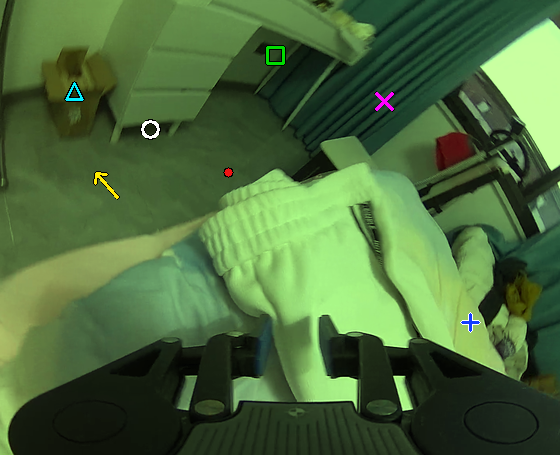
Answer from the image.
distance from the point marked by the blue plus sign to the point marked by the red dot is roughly 1.187 m
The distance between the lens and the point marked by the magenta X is 1.599 m.
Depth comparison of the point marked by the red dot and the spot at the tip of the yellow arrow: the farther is the point marked by the red dot.
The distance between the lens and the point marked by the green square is 1.729 m.
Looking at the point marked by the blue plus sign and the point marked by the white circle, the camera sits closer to the point marked by the blue plus sign.
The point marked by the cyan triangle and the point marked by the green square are 1.343 m apart.
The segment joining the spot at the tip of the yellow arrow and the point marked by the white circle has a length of 0.383 m.
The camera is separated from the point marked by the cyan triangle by 0.780 m.
